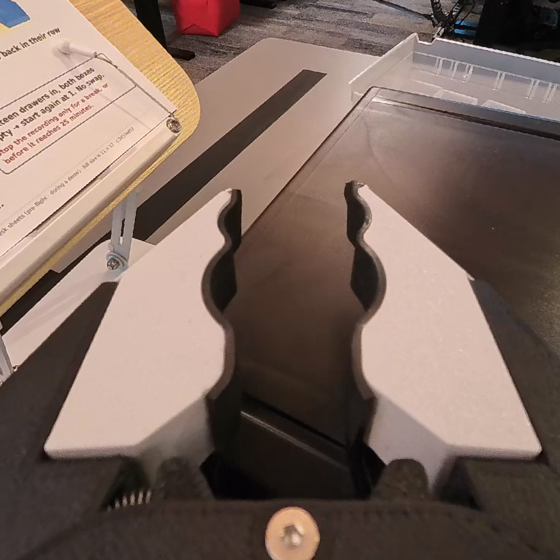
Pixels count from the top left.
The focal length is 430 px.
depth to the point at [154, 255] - 10.2 centimeters
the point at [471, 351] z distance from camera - 7.8 centimeters
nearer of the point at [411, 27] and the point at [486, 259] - The point at [486, 259]
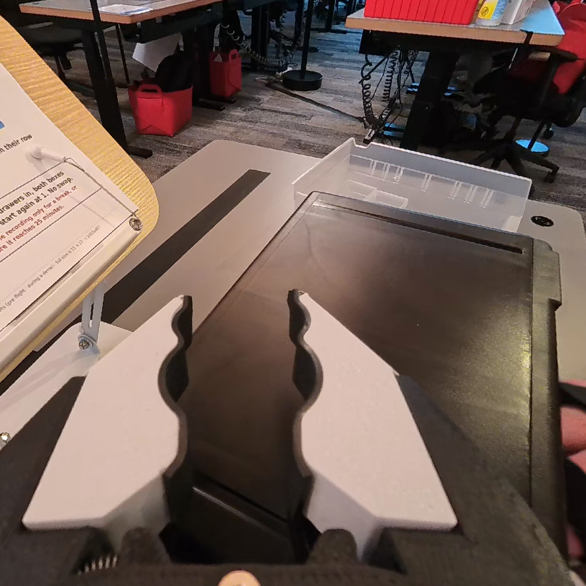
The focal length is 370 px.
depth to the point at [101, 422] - 7.2 centimeters
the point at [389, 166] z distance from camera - 69.0 centimeters
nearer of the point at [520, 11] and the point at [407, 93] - The point at [520, 11]
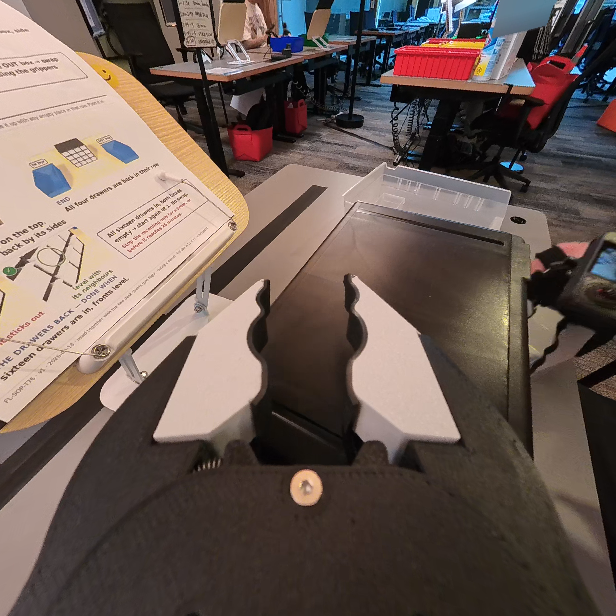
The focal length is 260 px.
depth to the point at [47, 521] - 27.0 centimeters
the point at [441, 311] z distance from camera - 17.6 centimeters
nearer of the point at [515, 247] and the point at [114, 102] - The point at [515, 247]
